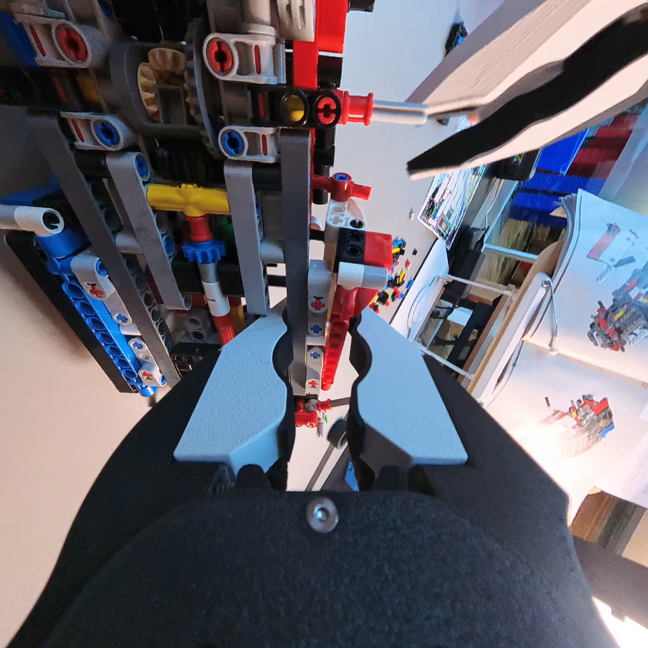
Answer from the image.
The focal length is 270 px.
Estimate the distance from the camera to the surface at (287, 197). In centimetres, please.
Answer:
8.2 centimeters
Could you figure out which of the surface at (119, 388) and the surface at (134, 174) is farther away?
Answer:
the surface at (119, 388)
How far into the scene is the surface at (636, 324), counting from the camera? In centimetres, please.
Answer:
34.1 centimeters
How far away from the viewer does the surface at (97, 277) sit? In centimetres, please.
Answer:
9.8 centimeters
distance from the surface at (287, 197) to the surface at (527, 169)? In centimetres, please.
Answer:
64.8 centimeters
